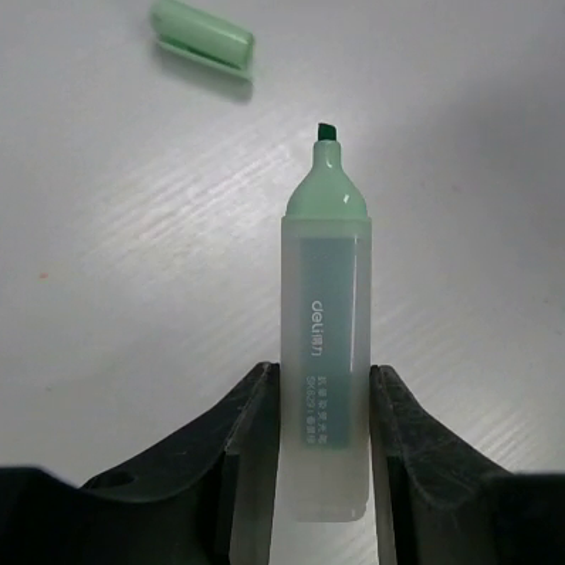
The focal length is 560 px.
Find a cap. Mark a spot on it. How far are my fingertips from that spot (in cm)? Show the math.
Where the fingertips would meet: at (325, 375), depth ≈ 14.9 cm
Cap: at (190, 33), depth ≈ 21.8 cm
Forward = object depth − fingertip depth = 21.8 − 14.9 = 6.9 cm
Right of the fingertips ≈ -5.6 cm
Down from the fingertips ≈ -12.8 cm
Total distance = √(forward² + right² + down²) = √(6.9² + (-5.6)² + (-12.8)²) = 15.6 cm
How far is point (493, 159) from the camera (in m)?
0.26
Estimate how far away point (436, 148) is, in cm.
25.5
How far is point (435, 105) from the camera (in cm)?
25.9
